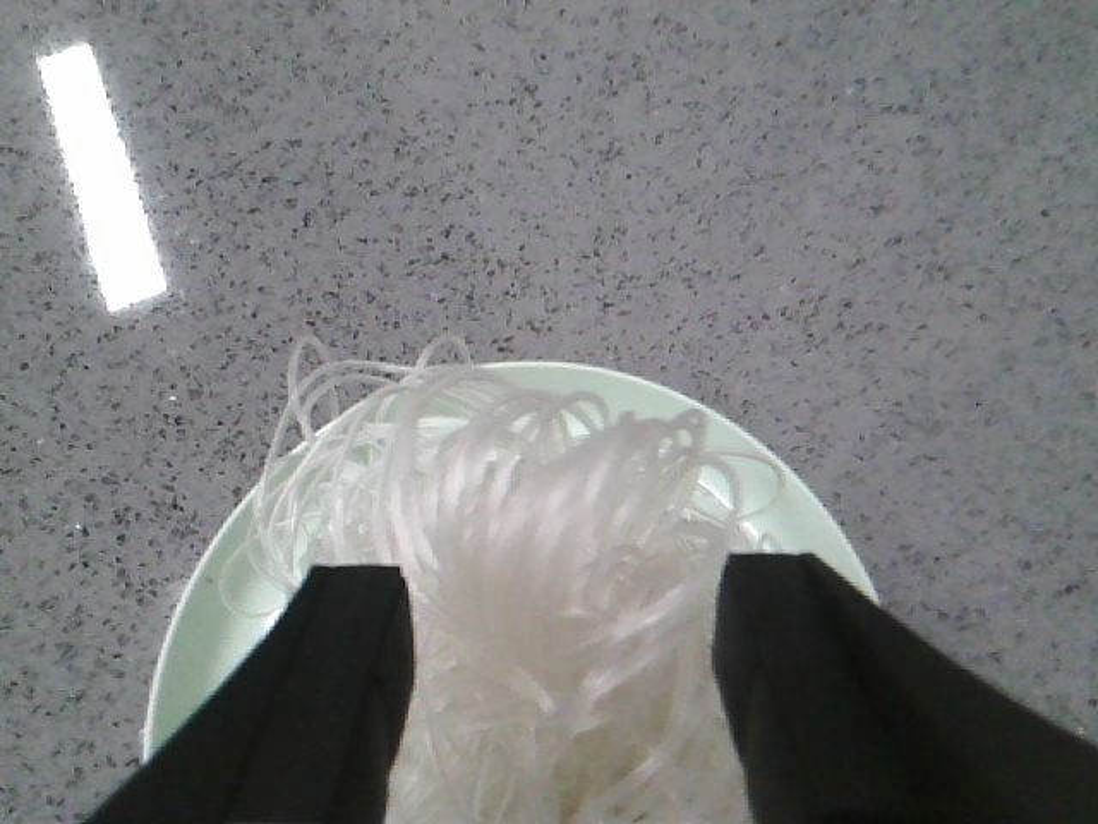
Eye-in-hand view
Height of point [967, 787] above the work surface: 16.2 cm
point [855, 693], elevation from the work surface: 14.8 cm
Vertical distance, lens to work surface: 23.6 cm
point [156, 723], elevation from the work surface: 1.8 cm
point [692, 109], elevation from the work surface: 0.0 cm
